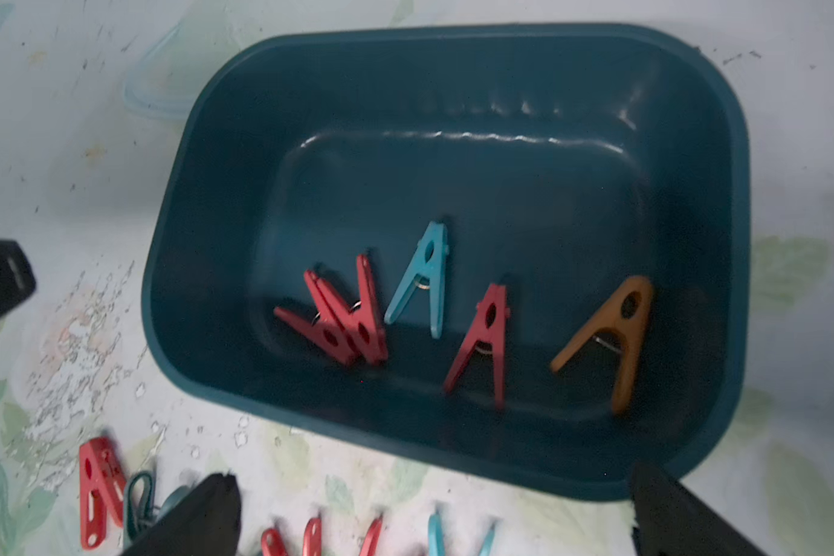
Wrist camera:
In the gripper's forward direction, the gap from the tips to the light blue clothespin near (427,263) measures 12.9 cm.
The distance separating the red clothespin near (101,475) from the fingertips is 25.5 cm.
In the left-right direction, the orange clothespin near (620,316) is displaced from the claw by 8.9 cm right.
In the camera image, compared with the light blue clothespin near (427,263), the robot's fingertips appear lower.
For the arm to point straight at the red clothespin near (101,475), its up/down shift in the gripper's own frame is 13.2 cm down.
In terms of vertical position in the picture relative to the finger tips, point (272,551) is further down.
